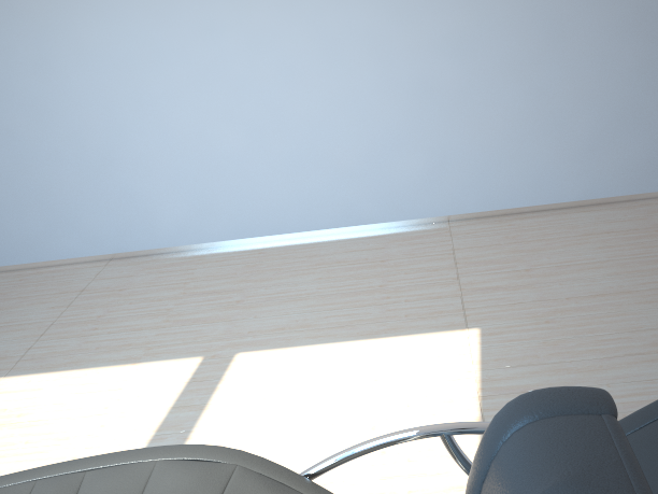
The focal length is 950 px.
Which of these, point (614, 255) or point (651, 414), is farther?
point (614, 255)

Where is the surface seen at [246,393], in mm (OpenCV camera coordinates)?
(-372, 662, 4364)

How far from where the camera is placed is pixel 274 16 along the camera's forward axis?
243 inches

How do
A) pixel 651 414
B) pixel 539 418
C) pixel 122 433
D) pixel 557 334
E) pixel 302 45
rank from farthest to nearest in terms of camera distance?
1. pixel 302 45
2. pixel 557 334
3. pixel 122 433
4. pixel 651 414
5. pixel 539 418

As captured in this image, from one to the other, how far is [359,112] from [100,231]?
2.00m

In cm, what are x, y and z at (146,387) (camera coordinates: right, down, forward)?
(-86, 67, 458)

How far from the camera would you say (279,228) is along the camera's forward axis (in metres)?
6.61

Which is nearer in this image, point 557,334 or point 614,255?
point 557,334

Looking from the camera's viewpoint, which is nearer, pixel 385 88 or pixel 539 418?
pixel 539 418

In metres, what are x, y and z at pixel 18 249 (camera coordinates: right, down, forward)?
(-2.19, 0.01, 6.79)

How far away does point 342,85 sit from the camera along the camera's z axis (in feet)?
20.6

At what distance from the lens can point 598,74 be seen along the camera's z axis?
20.1 feet

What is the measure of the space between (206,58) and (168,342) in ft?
6.95

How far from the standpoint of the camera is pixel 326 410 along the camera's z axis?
13.4 feet

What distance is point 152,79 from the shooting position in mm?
6354

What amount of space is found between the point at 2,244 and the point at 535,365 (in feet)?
13.6

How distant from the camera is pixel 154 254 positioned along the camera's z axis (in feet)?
22.1

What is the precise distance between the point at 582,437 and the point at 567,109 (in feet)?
17.5

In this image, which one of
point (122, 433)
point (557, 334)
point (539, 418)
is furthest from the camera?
point (557, 334)

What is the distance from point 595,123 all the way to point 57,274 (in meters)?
3.77

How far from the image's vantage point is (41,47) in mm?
6345

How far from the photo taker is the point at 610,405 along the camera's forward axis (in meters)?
1.26

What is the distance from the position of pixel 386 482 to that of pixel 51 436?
1.61m
